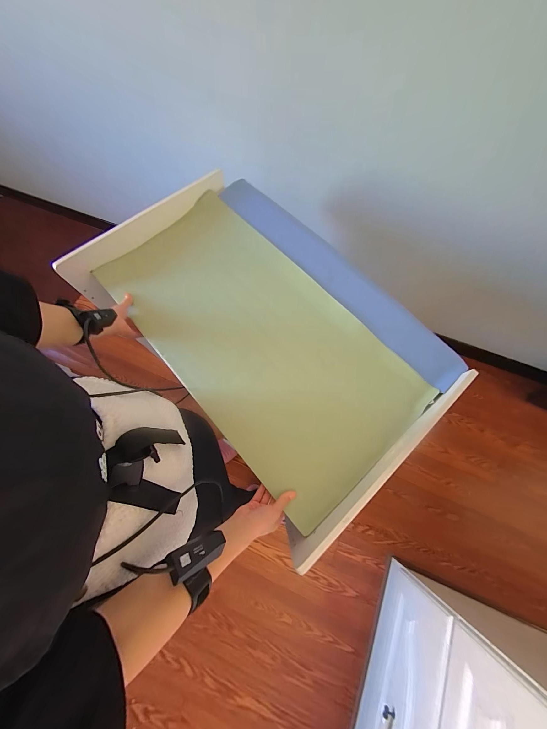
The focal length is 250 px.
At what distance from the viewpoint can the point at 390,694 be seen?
0.856 m

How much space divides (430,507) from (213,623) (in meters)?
1.001

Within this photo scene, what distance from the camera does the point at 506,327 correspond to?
1.303m

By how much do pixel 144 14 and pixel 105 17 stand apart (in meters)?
0.155

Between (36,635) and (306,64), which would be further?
(306,64)

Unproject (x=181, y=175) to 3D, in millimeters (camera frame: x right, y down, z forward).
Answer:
(-405, -830, 1108)

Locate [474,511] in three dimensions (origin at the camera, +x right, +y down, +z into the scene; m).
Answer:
(0.896, 0.656, 1.125)

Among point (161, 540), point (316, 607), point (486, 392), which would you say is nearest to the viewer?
point (161, 540)

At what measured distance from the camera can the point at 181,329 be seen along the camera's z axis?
0.632 meters

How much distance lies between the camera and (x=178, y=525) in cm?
40.9

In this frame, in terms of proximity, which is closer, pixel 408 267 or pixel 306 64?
pixel 306 64

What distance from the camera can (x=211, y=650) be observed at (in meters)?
0.940

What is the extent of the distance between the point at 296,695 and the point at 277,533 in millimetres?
501

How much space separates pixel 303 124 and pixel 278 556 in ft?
4.697

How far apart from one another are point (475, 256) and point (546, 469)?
1038 millimetres

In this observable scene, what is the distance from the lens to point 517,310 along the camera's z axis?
1217mm

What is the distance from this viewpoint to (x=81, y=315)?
0.425 metres

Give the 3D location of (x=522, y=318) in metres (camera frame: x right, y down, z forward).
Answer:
(1.218, -0.226, 1.231)

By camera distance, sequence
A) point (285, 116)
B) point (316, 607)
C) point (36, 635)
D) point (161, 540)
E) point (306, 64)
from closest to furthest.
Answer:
point (36, 635) < point (161, 540) < point (306, 64) < point (285, 116) < point (316, 607)

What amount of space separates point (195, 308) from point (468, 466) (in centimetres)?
141.3

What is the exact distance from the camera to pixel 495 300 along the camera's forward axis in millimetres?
1237

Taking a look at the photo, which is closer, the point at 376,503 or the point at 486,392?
the point at 376,503

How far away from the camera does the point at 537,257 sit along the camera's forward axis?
1021mm
